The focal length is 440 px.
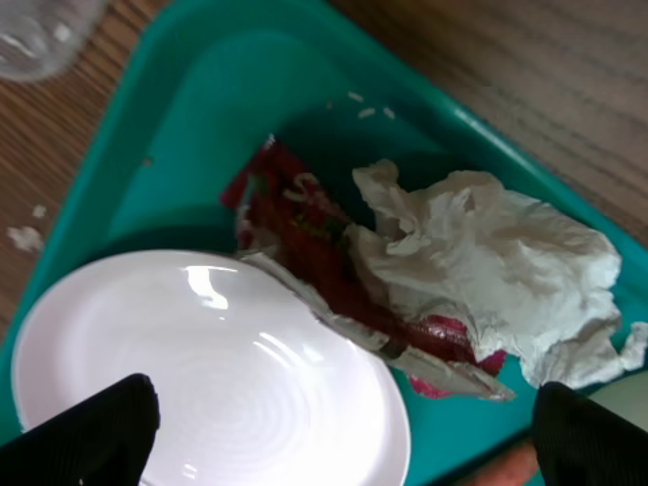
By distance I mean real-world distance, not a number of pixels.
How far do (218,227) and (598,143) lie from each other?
153 mm

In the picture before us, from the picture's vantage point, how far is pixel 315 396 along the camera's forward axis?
20.9cm

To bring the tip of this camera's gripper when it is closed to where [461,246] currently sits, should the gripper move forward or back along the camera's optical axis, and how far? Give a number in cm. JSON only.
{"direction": "forward", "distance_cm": 4.2}

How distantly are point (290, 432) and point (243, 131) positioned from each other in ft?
0.484

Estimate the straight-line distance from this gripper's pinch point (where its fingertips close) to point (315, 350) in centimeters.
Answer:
10.3

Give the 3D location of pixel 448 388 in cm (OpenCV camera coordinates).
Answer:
(4.8, 5.6, 16.5)

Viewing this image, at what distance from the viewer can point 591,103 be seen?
5.97 inches

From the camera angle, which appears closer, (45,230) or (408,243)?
(408,243)

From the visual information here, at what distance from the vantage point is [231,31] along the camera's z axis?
15.7 centimetres

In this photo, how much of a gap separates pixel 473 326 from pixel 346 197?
69 millimetres

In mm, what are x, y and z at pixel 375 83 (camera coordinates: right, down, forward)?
(19, -57, 155)

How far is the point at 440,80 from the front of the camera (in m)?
0.157

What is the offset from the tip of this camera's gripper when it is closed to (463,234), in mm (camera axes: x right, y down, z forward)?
(40, -37, 42)

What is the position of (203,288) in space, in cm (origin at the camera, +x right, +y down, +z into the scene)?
(-5.2, 2.0, 19.3)

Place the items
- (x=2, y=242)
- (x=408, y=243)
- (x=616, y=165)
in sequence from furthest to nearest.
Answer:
(x=2, y=242) > (x=616, y=165) > (x=408, y=243)

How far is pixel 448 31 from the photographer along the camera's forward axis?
0.151m

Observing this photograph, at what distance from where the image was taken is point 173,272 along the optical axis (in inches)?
7.42

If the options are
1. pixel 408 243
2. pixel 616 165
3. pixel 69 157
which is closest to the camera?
pixel 408 243

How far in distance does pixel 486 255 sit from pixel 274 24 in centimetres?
10.7

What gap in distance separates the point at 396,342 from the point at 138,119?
12.6cm

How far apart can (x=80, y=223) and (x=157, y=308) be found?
0.158 feet

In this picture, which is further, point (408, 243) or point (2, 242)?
point (2, 242)

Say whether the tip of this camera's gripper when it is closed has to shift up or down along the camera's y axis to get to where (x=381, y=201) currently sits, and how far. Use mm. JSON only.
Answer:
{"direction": "up", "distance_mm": 47}

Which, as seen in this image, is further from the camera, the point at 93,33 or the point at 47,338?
the point at 47,338

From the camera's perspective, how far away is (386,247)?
140 mm

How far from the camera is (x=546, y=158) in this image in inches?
6.34

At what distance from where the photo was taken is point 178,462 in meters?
0.243
